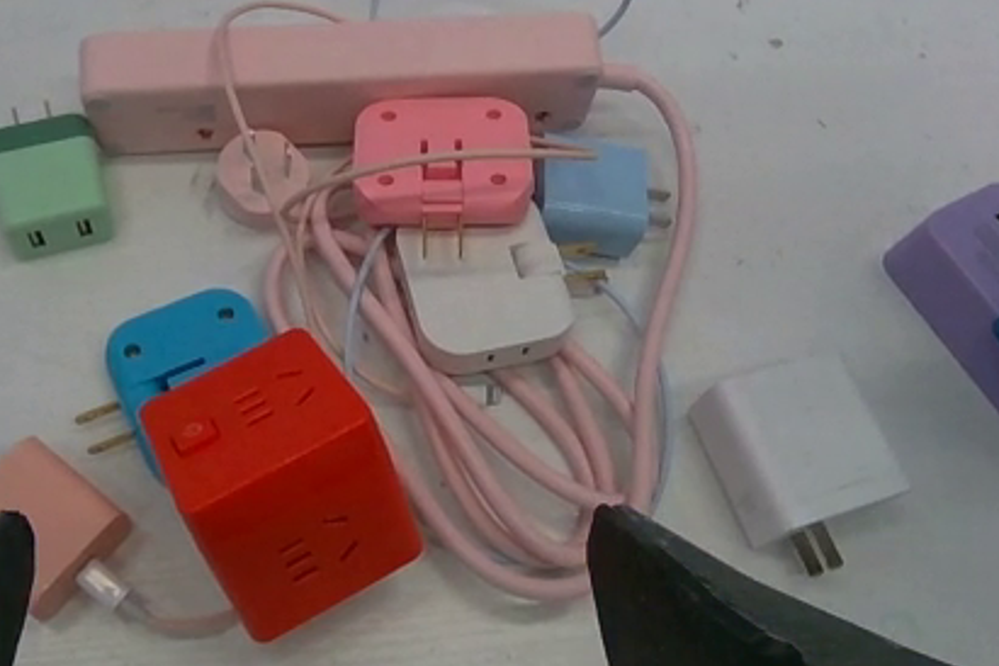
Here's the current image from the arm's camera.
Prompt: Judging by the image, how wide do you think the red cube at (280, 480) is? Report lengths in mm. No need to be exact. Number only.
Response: 58

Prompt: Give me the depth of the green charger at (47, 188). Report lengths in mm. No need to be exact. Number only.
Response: 348

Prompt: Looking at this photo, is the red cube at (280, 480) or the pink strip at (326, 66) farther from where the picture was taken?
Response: pink strip

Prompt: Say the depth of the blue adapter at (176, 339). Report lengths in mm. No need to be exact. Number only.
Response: 336

